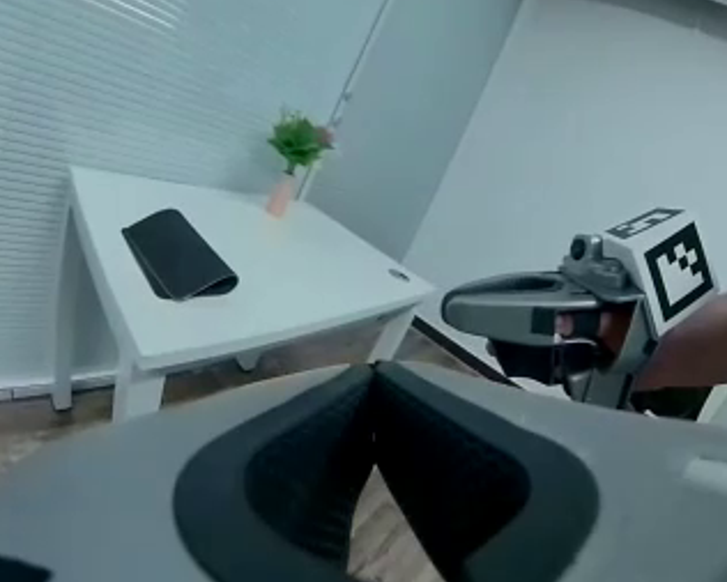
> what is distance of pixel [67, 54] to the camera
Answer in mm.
Roughly 511 millimetres
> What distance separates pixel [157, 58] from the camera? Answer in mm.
Roughly 654 millimetres
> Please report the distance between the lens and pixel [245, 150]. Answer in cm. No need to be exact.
Roughly 100 centimetres
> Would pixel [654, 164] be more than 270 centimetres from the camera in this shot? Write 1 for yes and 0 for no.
0
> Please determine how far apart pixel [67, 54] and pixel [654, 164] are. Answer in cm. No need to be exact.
Roughly 266 centimetres
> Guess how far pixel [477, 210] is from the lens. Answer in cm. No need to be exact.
Roughly 206 centimetres
